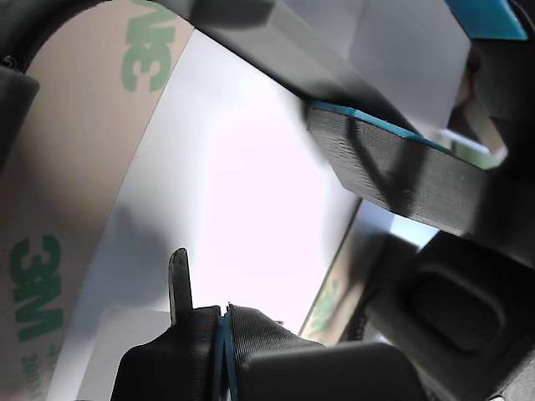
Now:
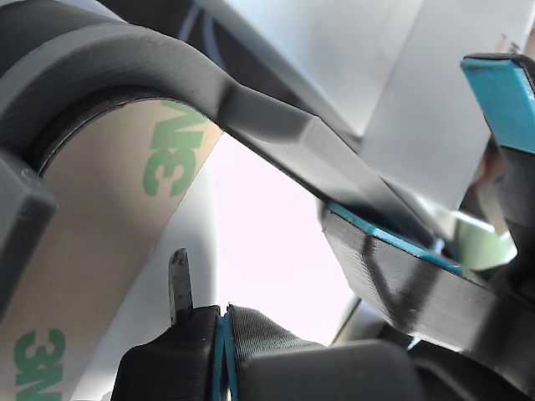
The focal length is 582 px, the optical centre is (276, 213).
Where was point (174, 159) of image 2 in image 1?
[149, 54]
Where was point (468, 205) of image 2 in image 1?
[458, 128]
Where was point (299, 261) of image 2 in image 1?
[288, 162]
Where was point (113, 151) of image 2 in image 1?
[91, 48]
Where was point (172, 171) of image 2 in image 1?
[149, 67]
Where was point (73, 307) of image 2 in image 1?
[65, 210]
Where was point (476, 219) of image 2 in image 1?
[468, 140]
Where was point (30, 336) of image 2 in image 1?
[24, 244]
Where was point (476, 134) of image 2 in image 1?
[455, 53]
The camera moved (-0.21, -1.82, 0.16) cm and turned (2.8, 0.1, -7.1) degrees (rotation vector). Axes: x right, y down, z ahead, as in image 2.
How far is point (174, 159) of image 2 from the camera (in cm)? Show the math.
In image 1: (149, 54)
Lens distortion: too large to triangulate
Depth by eye ≈ 10.5 cm
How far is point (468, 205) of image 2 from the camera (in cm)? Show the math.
In image 1: (458, 128)
Lens distortion: too large to triangulate
Depth by eye ≈ 34.2 cm
